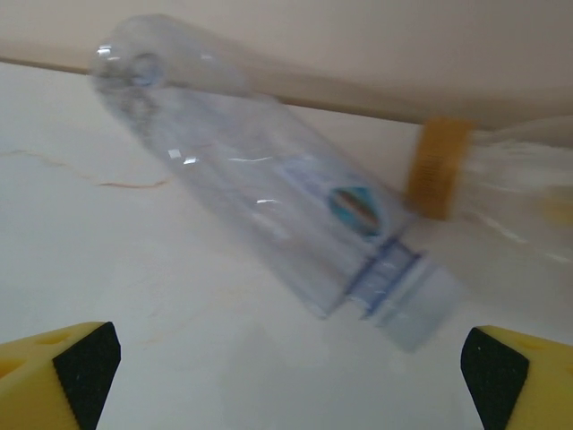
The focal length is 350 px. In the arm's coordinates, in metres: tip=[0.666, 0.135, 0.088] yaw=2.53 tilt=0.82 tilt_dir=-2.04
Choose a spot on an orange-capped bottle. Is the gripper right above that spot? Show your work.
Orange-capped bottle: pixel (439, 167)
Spot straight below the gripper: (309, 340)
Offset right in the image ~ 0.053 m
Offset up in the image ~ 0.063 m
Image right, in the arm's axes = (cos(yaw), sin(yaw)) = (cos(2.53), sin(2.53)) = (-0.819, 0.574)
Image up, in the arm's axes = (-sin(yaw), cos(yaw)) = (-0.574, -0.819)
Move = offset right * image right + offset up * image up = 0.053 * (-0.819, 0.574) + 0.063 * (-0.574, -0.819) = (-0.080, -0.021) m
New position = tip + move = (0.666, 0.135) + (-0.080, -0.021) = (0.586, 0.114) m
Length of the move = sqrt((-0.080)**2 + (-0.021)**2) = 0.083 m
Lined up (within 0.02 m)? 0.083 >= 0.02, so no
